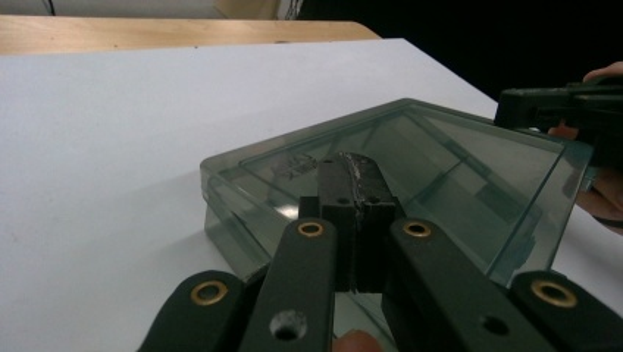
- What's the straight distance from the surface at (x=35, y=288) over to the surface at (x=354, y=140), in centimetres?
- 18.4 centimetres.
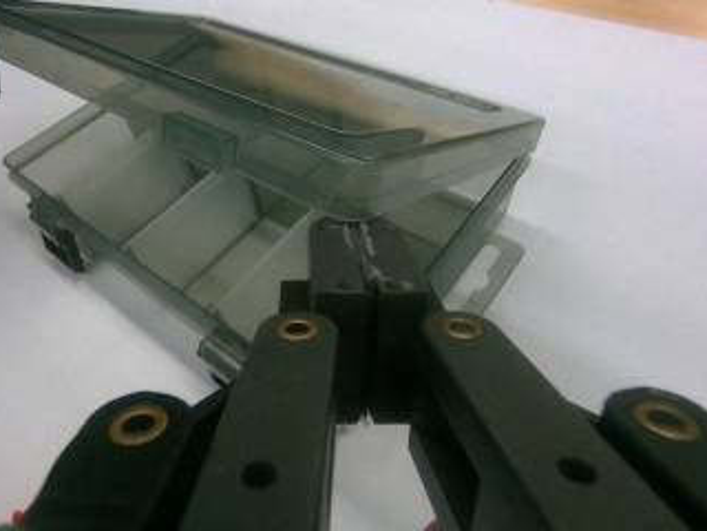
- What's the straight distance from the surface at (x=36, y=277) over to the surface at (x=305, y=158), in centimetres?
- 18.7 centimetres.
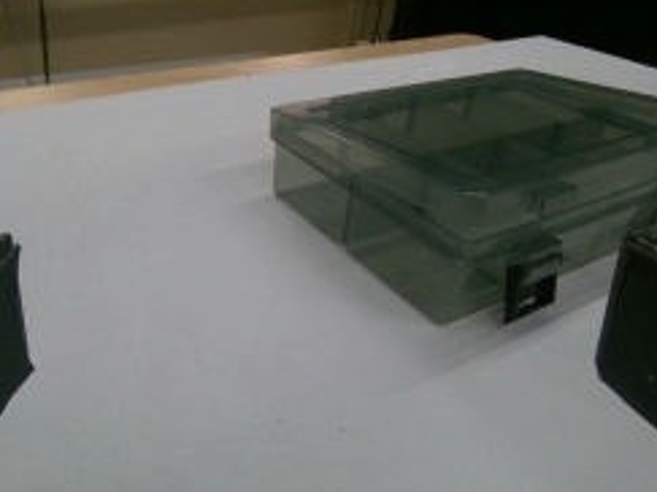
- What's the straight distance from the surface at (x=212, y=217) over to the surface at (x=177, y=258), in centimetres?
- 3.9 centimetres.
